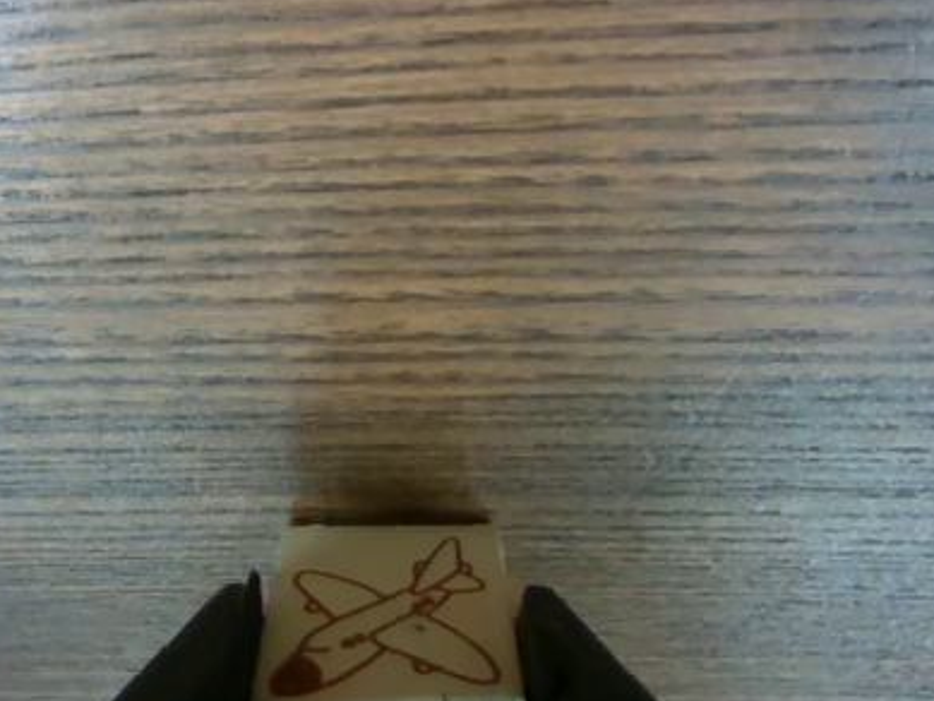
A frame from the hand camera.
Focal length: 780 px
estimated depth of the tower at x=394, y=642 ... 8.6 cm.
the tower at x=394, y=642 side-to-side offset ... 0.1 cm right.
